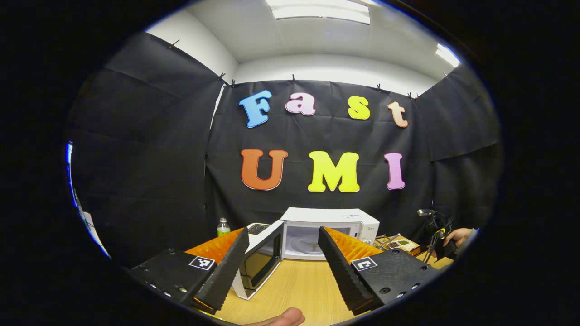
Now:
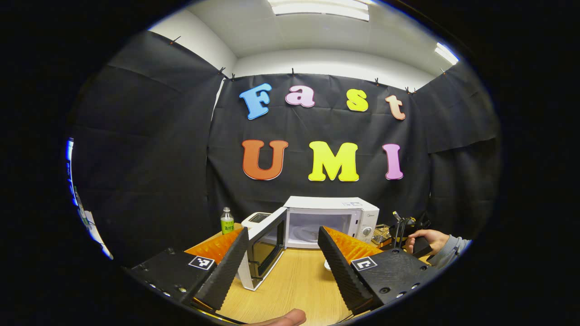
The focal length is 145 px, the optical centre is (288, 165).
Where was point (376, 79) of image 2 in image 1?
[378, 85]
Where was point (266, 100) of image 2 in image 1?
[266, 108]
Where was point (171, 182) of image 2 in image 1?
[169, 190]
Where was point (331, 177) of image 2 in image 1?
[331, 188]
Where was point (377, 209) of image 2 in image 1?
[377, 222]
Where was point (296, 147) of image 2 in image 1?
[296, 157]
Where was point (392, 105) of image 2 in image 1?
[394, 112]
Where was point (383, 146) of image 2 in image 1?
[385, 156]
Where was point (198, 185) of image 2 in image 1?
[196, 193]
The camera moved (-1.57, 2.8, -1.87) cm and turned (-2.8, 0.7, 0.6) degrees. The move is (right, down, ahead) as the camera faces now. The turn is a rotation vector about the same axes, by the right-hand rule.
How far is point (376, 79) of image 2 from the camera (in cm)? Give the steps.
Same point in image 1: (378, 85)
Lens distortion: too large to triangulate
Estimated depth ≈ 96.0 cm
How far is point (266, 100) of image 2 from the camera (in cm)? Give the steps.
Same point in image 1: (266, 108)
Lens distortion: too large to triangulate
Estimated depth ≈ 100.2 cm
